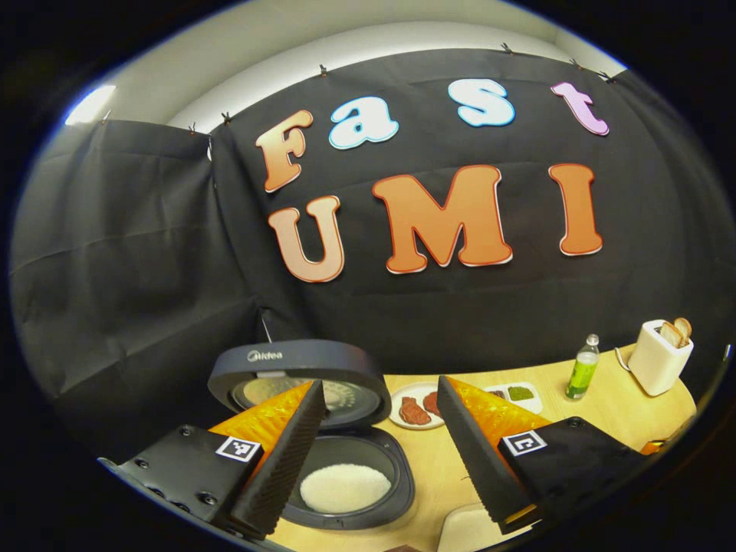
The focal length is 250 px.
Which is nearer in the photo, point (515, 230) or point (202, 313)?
point (515, 230)

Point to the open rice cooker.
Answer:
[341,475]

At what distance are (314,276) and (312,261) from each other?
6.7 cm

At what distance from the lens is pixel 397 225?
0.680 meters

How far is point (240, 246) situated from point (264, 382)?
0.935 metres

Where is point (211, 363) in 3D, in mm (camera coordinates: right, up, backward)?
(-601, -377, -745)

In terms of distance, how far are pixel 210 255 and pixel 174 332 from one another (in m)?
0.406

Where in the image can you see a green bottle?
(582, 369)

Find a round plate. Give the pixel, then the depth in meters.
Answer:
(399, 414), 0.558 meters

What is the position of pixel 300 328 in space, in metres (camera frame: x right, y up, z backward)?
(-0.318, -0.281, -1.102)

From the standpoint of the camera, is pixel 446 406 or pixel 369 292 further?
pixel 369 292

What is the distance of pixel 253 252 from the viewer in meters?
1.024

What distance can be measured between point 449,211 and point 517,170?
0.765ft

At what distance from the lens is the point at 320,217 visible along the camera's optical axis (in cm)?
80.6

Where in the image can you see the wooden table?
(617,406)

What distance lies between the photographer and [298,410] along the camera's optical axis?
10.1 cm

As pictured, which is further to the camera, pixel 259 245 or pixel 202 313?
pixel 259 245

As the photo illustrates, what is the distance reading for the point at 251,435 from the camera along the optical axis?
0.243 feet

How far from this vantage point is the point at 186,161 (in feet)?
2.604

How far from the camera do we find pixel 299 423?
92 mm

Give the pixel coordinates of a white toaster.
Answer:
(659,356)

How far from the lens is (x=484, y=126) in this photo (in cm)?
48.4
